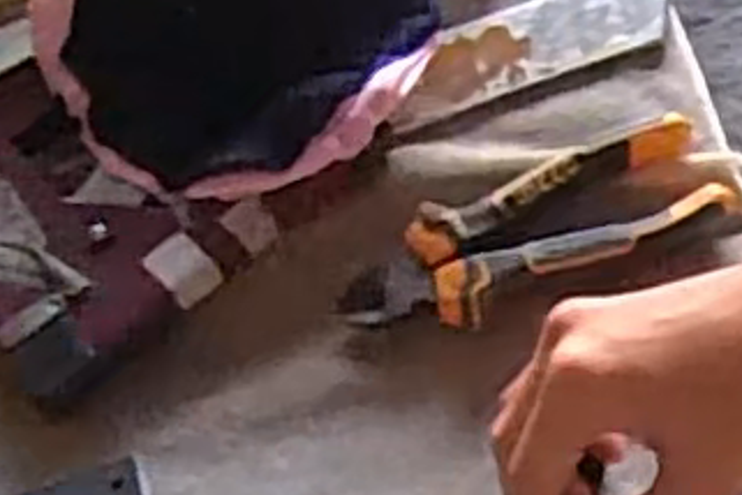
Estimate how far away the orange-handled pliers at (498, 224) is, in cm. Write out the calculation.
Opposite edges: (341, 315), (741, 158)
True size across the view ≈ 16.5 cm
Size in the image = √((741 - 341)² + (315 - 158)²) = 430 px
Focal length ≈ 1400 px
Distance from the camera = focal length × true size / size in the image = 1400 × 16.5 / 430 = 53.7 cm
